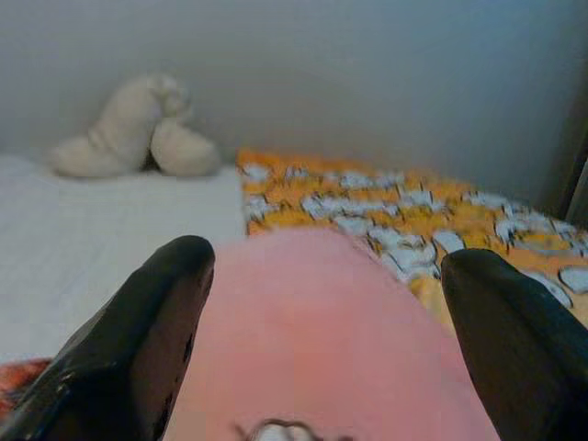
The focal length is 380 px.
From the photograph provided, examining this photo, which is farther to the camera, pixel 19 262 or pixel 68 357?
pixel 19 262

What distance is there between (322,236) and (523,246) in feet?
1.840

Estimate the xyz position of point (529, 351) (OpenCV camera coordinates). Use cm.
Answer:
(4.1, 2.3, 6.6)

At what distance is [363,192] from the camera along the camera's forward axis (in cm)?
105.0

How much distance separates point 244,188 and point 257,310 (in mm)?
755

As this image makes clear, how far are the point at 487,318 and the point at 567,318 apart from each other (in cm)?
1.6

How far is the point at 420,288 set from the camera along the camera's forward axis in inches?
17.74

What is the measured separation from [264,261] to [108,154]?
0.878 meters

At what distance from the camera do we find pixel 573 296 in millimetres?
582

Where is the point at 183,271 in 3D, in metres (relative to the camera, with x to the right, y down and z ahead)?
(-0.025, 0.011, 0.082)

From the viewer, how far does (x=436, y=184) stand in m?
1.171

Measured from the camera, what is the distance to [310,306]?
30.9 cm

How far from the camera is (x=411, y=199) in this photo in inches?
39.73

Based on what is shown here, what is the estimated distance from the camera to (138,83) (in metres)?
1.076

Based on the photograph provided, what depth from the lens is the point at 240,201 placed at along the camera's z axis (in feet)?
3.062

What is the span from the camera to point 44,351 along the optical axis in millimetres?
419

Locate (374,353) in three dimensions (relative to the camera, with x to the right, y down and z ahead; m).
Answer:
(0.055, 0.093, 0.268)

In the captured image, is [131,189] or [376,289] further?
[131,189]

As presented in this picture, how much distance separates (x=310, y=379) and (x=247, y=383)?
4.1cm

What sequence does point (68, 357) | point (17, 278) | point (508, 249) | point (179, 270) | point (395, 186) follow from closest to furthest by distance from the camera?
1. point (68, 357)
2. point (179, 270)
3. point (17, 278)
4. point (508, 249)
5. point (395, 186)

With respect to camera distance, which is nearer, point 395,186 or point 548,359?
point 548,359

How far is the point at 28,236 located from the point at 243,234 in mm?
390

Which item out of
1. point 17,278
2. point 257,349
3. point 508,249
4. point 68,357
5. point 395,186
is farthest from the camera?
point 395,186
